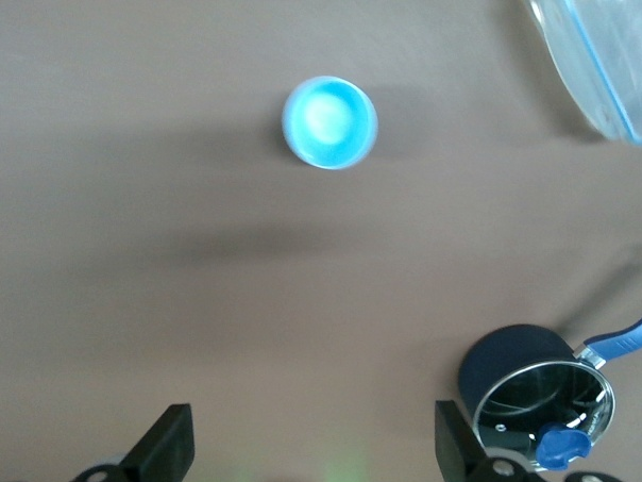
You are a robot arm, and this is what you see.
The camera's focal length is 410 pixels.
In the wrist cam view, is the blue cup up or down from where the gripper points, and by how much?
0.169 m up
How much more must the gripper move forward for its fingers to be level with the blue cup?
0.277 m
